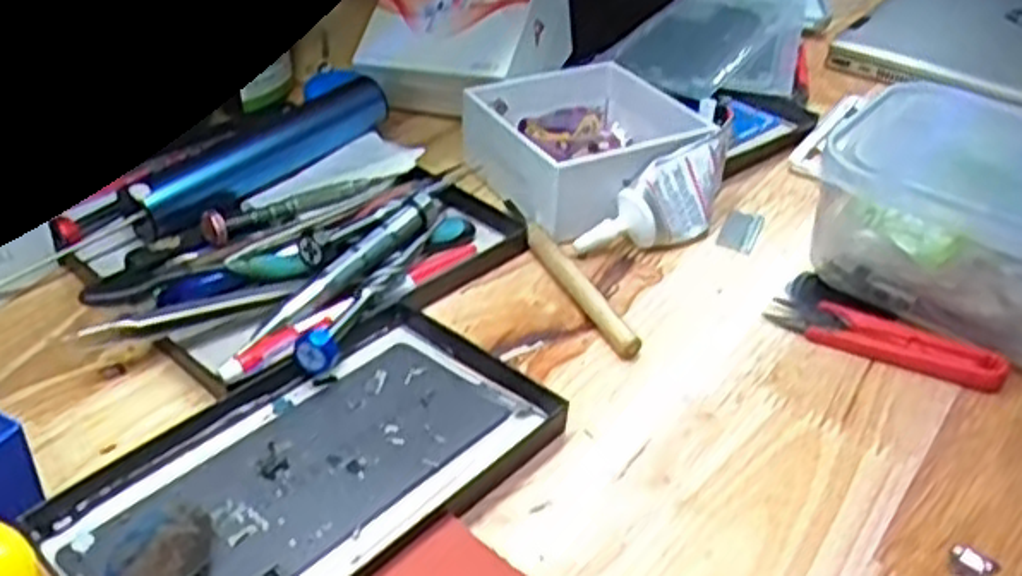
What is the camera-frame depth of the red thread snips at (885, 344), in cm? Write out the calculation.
Opposite edges: (767, 306), (1006, 378)
Physical size parallel to the image plane ≈ 11.4 cm
Size in pixels = √((1006 - 767)² + (378 - 306)²) = 250 px
Focal length ≈ 960 px
Distance = focal length · physical size / size in pixels = 960 · 11.4 / 250 = 43.8 cm
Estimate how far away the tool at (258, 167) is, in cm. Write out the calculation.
Opposite edges: (136, 223), (385, 96)
Physical size parallel to the image plane ≈ 14.4 cm
Size in pixels = √((385 - 136)² + (223 - 96)²) = 280 px
Distance = focal length · physical size / size in pixels = 960 · 14.4 / 280 = 49.4 cm
